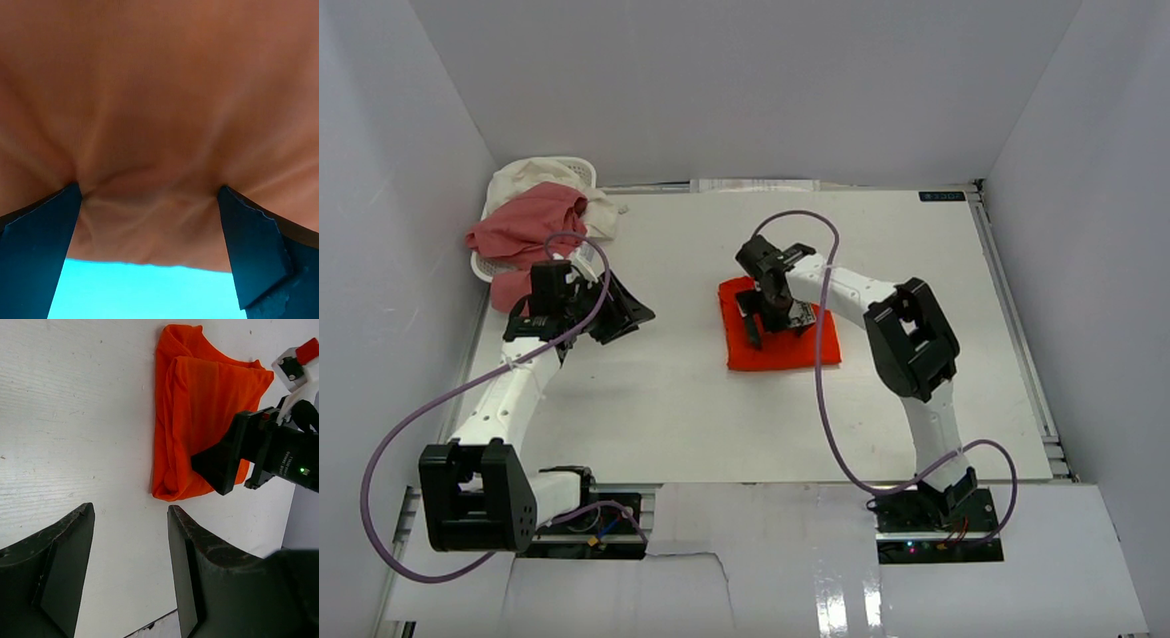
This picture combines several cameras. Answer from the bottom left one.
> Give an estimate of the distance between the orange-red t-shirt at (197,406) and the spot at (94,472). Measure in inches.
6.2 inches
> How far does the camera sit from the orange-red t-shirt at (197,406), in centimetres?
34.0 centimetres
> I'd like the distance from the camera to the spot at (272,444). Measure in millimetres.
299 millimetres
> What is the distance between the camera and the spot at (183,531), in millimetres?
101 millimetres
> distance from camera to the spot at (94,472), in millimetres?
283 millimetres
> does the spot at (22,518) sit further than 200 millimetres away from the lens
yes
